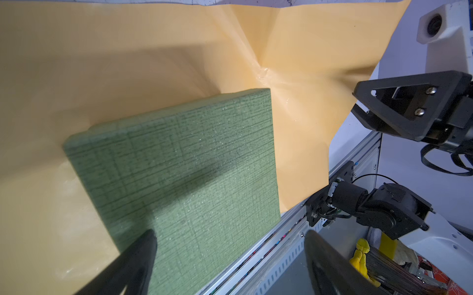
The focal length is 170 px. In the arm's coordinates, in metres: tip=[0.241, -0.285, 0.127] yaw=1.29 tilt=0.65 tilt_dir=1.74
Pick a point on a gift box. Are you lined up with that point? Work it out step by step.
Gift box: at (179, 165)
Spot straight below the gripper: (208, 211)
Offset right in the image ≈ -0.018 m
Offset up in the image ≈ 0.037 m
Image right, in the arm's axes = (cos(yaw), sin(yaw)) = (cos(1.29), sin(1.29)) = (0.277, 0.961)
Image up, in the arm's axes = (-sin(yaw), cos(yaw)) = (-0.961, 0.277)
Move = offset right × image right + offset up × image up = -0.018 × (0.277, 0.961) + 0.037 × (-0.961, 0.277) = (-0.041, -0.007) m
Goal = tip + move = (0.241, -0.285) + (-0.041, -0.007) = (0.200, -0.292) m
Distance to move = √((-0.041)² + (-0.007)²) = 0.042 m
Lined up (within 0.02 m)? 0.042 ≥ 0.02, so no
